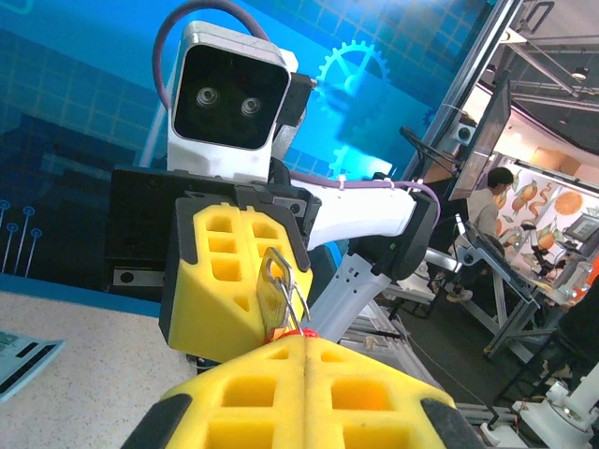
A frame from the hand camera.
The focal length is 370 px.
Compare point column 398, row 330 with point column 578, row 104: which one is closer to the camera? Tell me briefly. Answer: Looks like point column 398, row 330.
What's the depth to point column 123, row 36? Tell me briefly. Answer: 0.57 m or so.
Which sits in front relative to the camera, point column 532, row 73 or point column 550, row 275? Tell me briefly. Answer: The closer one is point column 550, row 275.
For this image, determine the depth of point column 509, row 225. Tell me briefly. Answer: 4.17 m, roughly.
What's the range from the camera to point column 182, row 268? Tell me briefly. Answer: Point column 182, row 268 sits about 0.12 m away.
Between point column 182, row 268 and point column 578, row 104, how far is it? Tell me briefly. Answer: I get 5.68 m.
